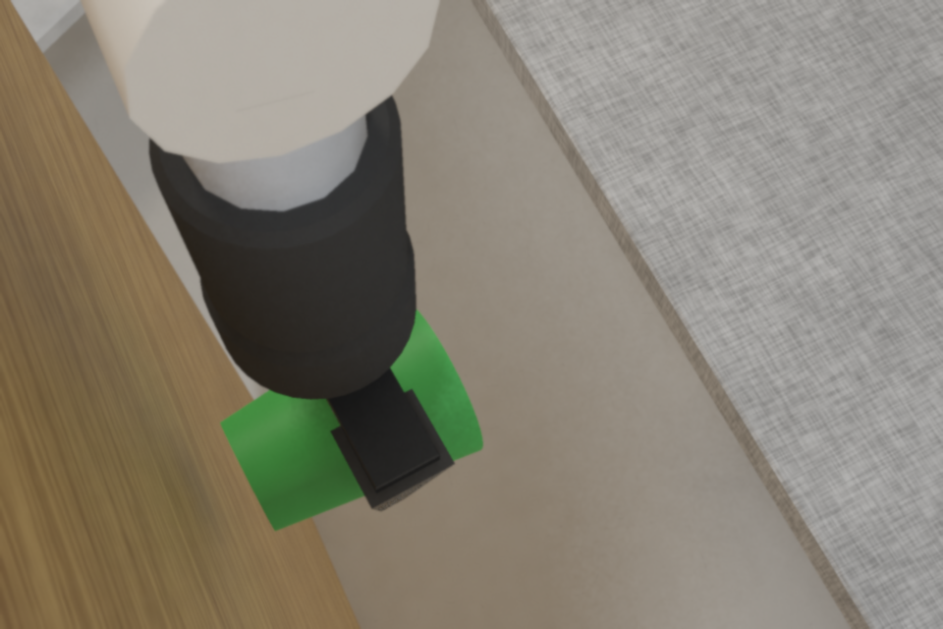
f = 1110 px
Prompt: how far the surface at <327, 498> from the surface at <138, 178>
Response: approx 1.196 m

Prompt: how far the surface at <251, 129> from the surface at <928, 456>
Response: approx 0.499 m

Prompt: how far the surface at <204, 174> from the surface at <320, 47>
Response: approx 0.070 m

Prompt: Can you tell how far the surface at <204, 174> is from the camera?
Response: I'd say 0.260 m.

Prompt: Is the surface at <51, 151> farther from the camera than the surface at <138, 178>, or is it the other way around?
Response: That's the surface at <138, 178>.

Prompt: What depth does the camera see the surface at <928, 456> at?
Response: The depth is 0.603 m.

